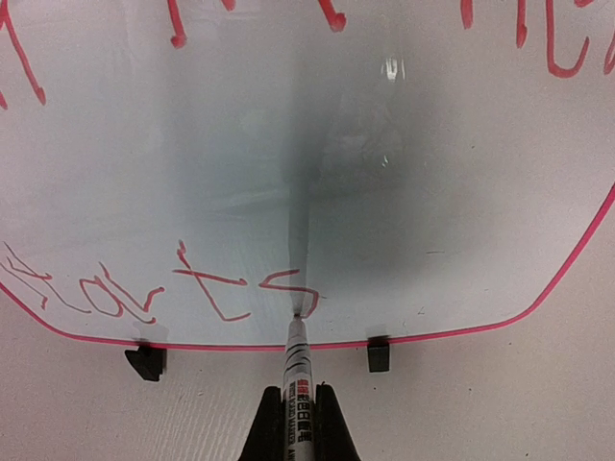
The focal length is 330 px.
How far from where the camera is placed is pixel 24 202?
0.343 ft

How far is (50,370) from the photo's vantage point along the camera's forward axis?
216 mm

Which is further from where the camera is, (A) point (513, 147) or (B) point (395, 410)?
(B) point (395, 410)

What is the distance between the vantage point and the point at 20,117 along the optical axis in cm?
7.7

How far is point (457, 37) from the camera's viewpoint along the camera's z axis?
0.215 ft

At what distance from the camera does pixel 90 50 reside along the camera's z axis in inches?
2.60

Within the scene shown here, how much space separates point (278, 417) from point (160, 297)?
0.10 metres

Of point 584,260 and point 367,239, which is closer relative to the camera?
point 367,239

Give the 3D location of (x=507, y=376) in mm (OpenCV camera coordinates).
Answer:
(150, 106, 192)

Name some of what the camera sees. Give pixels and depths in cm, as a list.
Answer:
- marker (297, 357): 11.4 cm

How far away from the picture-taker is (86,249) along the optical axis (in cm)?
12.6

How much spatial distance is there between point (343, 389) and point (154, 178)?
0.581 feet

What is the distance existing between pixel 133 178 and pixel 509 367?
0.26 meters

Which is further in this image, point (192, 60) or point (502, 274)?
point (502, 274)

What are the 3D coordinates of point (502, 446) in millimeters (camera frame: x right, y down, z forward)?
(146, 157, 174)

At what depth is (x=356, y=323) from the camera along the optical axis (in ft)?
0.55

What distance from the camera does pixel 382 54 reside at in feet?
0.23

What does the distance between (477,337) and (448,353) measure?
25 mm
